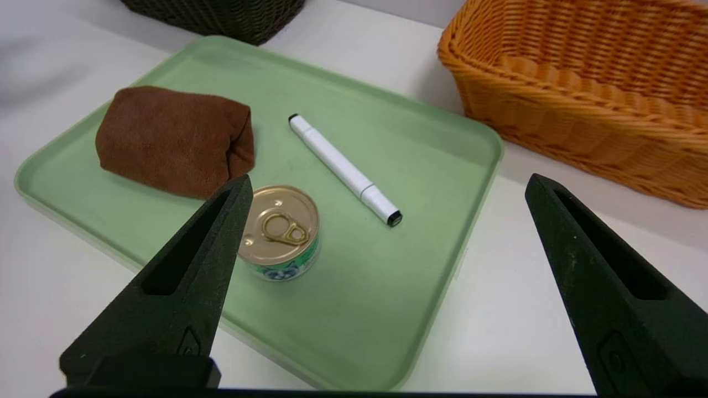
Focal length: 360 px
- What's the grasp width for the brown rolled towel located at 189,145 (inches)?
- around 3.3 inches
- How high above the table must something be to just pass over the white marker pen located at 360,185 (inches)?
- around 0.7 inches
